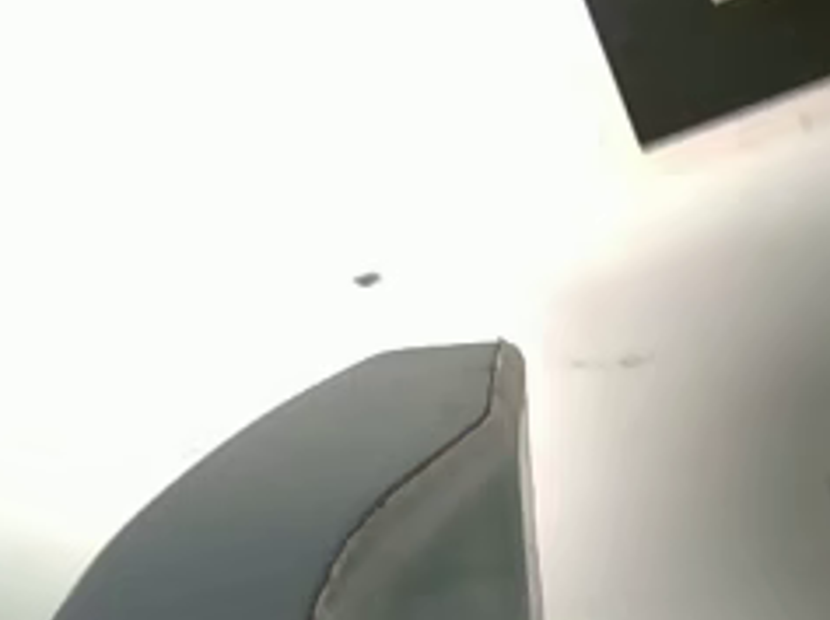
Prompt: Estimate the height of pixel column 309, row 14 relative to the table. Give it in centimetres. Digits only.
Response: 0.0

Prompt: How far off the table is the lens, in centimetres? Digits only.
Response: 22.0

